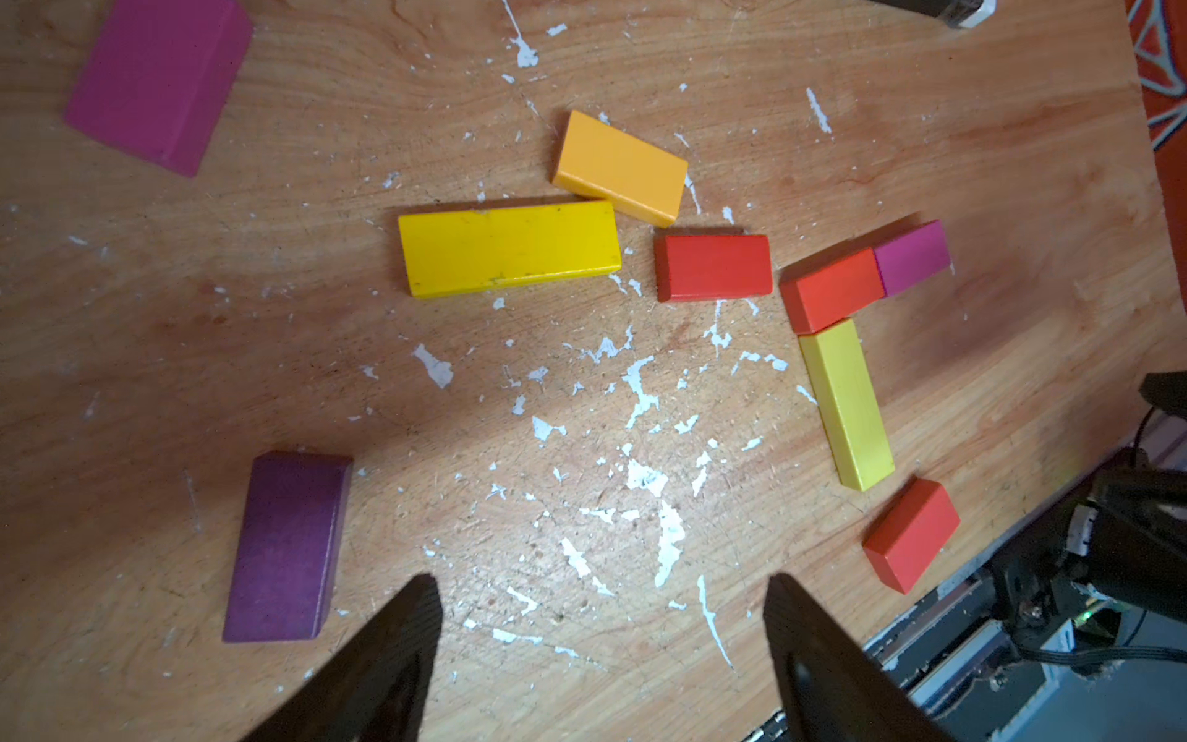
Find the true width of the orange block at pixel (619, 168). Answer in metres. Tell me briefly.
The orange block at pixel (619, 168): about 0.031 m.

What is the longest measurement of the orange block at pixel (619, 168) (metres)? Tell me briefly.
Approximately 0.060 m.

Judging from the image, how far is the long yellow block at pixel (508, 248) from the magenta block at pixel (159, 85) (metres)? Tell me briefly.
Just about 0.121 m.

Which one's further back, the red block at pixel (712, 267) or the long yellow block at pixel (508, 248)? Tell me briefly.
My answer is the red block.

